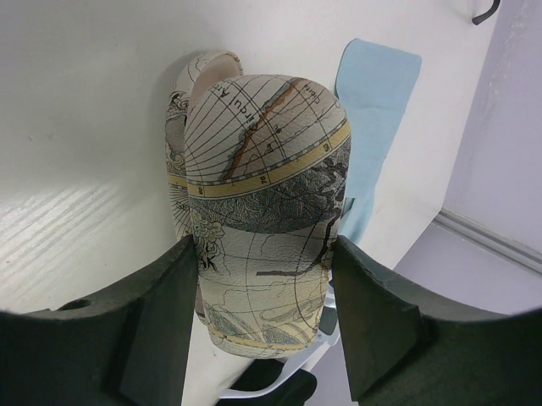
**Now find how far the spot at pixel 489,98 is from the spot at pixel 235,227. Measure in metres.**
roughly 0.54 m

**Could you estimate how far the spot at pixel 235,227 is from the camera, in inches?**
roughly 5 in

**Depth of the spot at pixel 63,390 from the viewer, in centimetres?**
roughly 5 cm

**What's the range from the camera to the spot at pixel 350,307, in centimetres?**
roughly 11 cm

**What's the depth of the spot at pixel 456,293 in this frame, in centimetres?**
roughly 64 cm

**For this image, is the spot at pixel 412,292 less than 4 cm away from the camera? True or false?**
false

